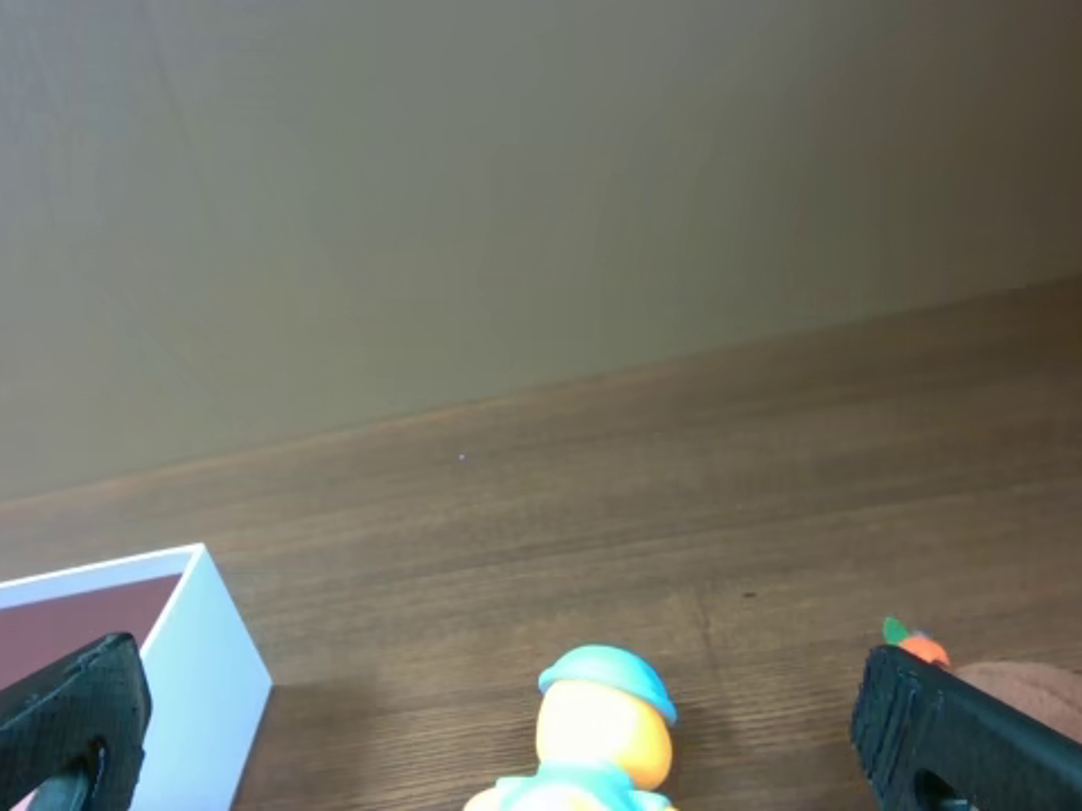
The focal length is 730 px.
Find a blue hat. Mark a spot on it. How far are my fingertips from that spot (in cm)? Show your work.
Where the fingertips would meet: at (512, 671), depth ≈ 9.5 cm
Blue hat: at (607, 665), depth ≈ 28.1 cm
Forward = object depth − fingertip depth = 28.1 − 9.5 = 18.6 cm
Right of the fingertips ≈ 3.6 cm
Down from the fingertips ≈ 6.6 cm
Total distance = √(forward² + right² + down²) = √(18.6² + 3.6² + 6.6²) = 20.1 cm
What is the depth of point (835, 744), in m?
0.280
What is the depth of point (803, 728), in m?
0.288
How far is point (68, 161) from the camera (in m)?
0.544
